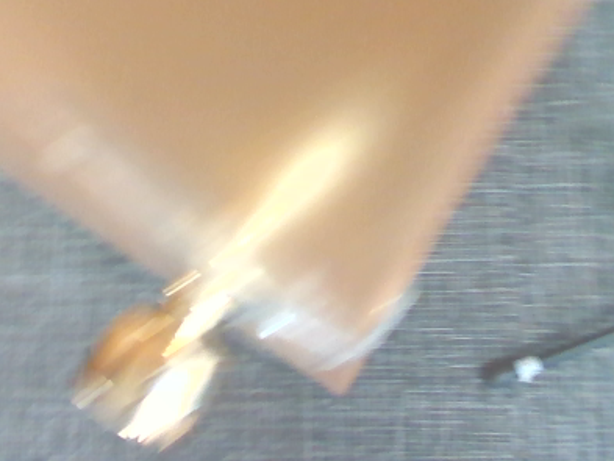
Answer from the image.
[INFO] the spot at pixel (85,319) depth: 1.28 m.
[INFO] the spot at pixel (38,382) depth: 1.26 m.
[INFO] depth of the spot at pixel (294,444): 1.25 m.
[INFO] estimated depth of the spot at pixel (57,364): 1.26 m.
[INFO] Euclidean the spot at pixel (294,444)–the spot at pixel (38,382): 0.35 m.
